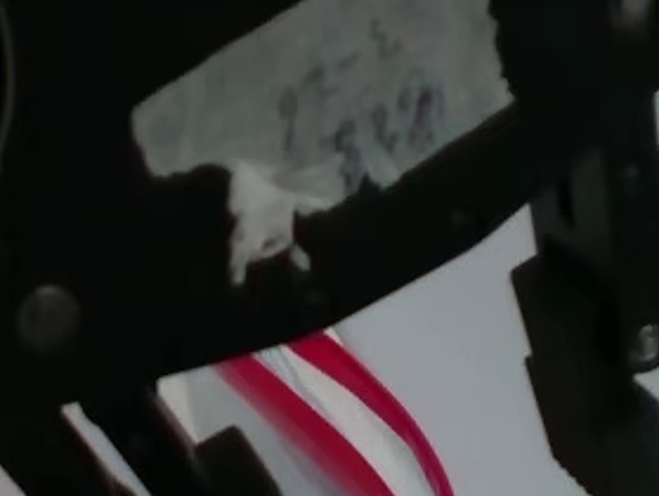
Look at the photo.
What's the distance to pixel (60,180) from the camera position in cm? It's 7.1 centimeters away.
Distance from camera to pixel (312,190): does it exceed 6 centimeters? Yes
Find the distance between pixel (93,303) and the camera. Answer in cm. Maybe 7.5 centimeters.
